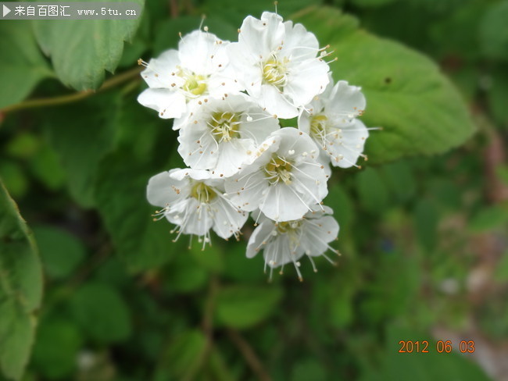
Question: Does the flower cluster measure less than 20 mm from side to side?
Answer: no

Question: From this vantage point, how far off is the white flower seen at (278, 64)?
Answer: approximately 104 mm

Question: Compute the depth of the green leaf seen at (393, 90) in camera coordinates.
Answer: approximately 114 mm

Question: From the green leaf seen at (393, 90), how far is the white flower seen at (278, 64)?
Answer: approximately 22 mm

